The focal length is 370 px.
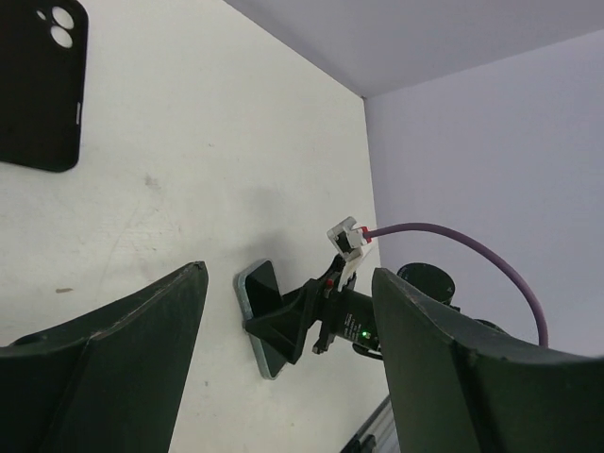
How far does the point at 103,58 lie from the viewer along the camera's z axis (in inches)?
13.50

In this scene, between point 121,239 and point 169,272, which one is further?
point 169,272

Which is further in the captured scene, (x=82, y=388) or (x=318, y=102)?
(x=318, y=102)

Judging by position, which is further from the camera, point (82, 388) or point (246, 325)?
point (246, 325)

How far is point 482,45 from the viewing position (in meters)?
0.73

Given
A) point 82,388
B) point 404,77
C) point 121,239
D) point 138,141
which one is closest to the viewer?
point 82,388

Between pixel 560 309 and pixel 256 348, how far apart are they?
2.135ft

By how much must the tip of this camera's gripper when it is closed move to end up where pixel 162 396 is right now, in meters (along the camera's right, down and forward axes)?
(-0.034, 0.030, -0.044)

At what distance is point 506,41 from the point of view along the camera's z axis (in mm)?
716

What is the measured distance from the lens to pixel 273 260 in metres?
0.53

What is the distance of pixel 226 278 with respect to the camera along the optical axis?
0.45 meters

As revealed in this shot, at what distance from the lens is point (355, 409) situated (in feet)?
2.29

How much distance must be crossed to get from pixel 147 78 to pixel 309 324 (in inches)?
12.18

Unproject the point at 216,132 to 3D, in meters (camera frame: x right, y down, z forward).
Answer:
(-0.104, -0.122, 0.462)

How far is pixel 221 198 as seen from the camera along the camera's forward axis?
0.46m

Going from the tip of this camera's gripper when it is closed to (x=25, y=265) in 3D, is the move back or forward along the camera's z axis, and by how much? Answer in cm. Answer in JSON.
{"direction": "forward", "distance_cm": 12.5}

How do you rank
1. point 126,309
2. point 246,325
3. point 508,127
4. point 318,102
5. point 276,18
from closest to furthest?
point 126,309 < point 246,325 < point 276,18 < point 318,102 < point 508,127

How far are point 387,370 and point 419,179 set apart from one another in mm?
823

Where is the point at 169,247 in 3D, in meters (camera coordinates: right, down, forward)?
(-0.136, 0.018, 0.385)

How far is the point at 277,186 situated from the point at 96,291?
0.31m

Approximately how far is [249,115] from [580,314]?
74.5 cm

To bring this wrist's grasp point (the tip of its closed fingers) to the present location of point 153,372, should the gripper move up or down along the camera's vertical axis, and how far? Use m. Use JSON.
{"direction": "down", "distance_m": 0.021}

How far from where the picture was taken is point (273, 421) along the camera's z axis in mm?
494

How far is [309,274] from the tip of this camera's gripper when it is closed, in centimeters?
46.6

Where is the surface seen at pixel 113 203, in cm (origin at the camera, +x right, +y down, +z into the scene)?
(-17.1, -2.5, 33.8)

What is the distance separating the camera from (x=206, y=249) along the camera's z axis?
428 mm

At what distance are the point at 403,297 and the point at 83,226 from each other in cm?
29.8
